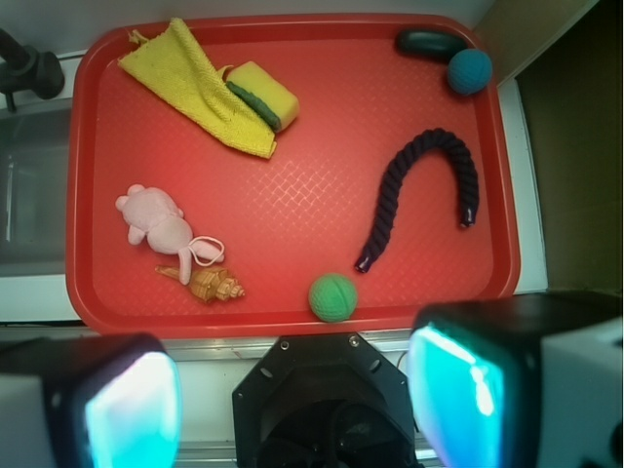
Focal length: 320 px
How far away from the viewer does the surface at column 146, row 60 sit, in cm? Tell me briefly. Approximately 29.8 centimeters.
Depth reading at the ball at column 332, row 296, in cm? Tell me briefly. Close to 26.7 centimeters.
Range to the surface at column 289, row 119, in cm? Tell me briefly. About 28.9 centimeters from the camera.
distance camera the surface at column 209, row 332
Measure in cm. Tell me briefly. Depth: 27.6 centimeters.
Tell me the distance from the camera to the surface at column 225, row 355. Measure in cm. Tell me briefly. Somewhere near 28.5 centimeters.
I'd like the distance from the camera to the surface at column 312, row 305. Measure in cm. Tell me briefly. Somewhere near 27.4 centimeters.
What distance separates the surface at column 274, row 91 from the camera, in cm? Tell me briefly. Maybe 28.0 centimeters.
